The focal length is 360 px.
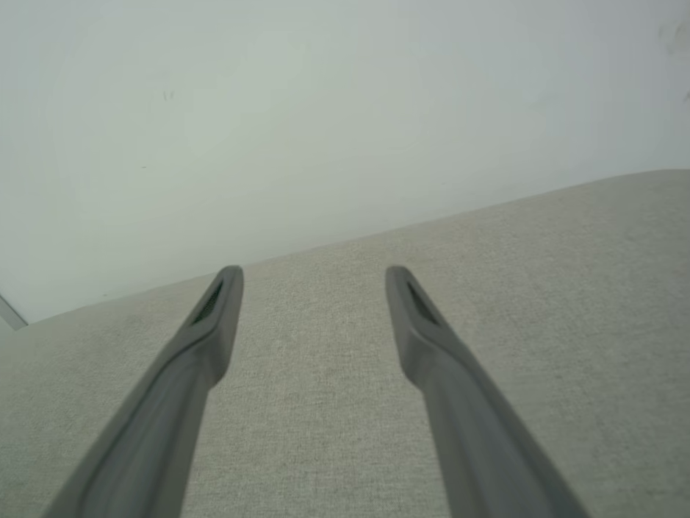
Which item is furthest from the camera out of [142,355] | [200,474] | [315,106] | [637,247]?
[315,106]

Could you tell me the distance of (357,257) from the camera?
1.396ft

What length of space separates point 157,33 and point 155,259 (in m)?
0.41

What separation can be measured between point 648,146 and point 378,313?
0.54 meters

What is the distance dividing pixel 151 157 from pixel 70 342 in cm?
32.6

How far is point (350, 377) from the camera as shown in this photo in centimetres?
27.1

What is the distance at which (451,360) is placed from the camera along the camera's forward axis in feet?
0.25

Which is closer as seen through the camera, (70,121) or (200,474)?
(200,474)

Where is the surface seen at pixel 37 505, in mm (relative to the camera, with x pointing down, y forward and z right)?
(192, 245, -237)

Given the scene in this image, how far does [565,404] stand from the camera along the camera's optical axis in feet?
0.72

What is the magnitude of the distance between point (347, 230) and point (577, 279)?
398 millimetres

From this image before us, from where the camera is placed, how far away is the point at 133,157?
590 mm

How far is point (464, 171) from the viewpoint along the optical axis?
593mm

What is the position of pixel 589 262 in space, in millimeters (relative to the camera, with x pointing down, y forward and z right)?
(3, 314, 202)

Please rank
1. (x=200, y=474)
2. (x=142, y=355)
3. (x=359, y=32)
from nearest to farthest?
1. (x=200, y=474)
2. (x=142, y=355)
3. (x=359, y=32)

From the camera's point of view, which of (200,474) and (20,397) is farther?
(20,397)

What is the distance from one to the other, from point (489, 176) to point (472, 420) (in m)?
0.59

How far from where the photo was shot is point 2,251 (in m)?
0.70

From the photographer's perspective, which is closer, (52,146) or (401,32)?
(401,32)

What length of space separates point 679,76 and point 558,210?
33.9 cm

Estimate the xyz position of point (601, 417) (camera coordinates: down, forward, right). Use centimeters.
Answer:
(8.8, 20.8, 14.2)

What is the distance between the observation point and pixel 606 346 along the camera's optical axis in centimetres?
24.3

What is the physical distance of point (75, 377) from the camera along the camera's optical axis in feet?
1.21
